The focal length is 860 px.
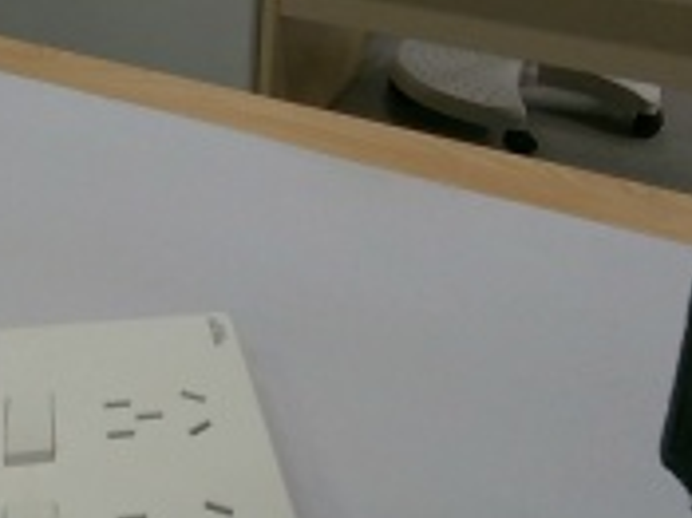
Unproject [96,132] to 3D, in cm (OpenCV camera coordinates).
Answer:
(-13.8, -7.0, 45.9)

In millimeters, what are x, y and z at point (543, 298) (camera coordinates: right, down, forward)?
(78, 16, 374)

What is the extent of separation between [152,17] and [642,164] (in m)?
1.056

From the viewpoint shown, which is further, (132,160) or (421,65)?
(421,65)

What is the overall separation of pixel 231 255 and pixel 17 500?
17.2cm

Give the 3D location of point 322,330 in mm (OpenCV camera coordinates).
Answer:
(-11, 27, 337)

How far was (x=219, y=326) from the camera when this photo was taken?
292 millimetres

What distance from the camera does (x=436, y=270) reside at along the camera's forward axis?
0.383m

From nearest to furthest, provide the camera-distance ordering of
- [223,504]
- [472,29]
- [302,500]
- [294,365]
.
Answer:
[223,504] < [302,500] < [294,365] < [472,29]

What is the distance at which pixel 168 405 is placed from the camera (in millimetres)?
256

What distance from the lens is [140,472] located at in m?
0.233

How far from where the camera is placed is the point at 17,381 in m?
0.256

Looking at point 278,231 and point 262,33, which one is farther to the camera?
point 262,33

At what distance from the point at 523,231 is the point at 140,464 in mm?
241

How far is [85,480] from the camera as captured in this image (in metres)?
0.228

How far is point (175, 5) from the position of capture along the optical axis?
1611 millimetres

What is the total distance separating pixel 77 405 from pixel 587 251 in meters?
0.250

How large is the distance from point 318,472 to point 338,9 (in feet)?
4.536

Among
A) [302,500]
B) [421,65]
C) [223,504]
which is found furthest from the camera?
[421,65]

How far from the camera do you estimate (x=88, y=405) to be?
25.1cm

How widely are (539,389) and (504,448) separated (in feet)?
0.120

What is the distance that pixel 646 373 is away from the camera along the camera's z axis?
0.341m

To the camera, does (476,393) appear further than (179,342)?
Yes
